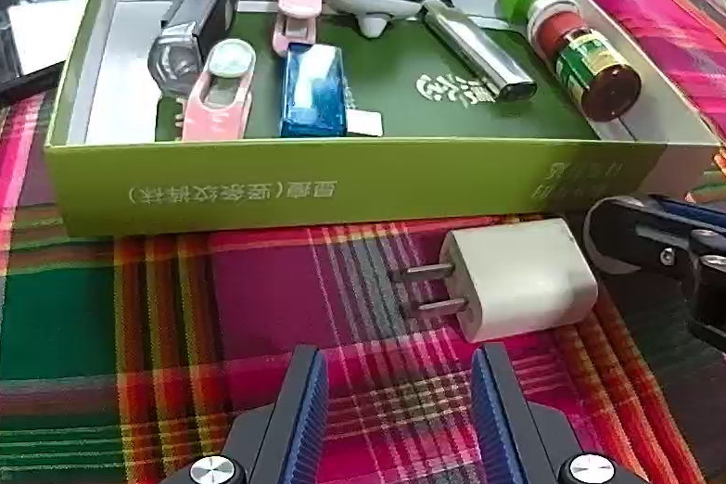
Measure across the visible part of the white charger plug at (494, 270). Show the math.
Actual size ~ 3.4 cm
Endpoints: (485, 226), (510, 338)
Apparent size = sqrt((510 - 485)**2 + (338 - 226)**2) = 115 px
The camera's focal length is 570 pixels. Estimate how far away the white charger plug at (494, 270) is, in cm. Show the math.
Distance = focal length * actual size / apparent size = 570 * 3.4 / 115 = 16.9 cm
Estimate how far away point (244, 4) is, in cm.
24.5
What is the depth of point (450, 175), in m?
0.169
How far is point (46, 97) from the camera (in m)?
0.197
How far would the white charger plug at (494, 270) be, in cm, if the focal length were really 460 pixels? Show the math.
Distance = focal length * actual size / apparent size = 460 * 3.4 / 115 = 13.6 cm
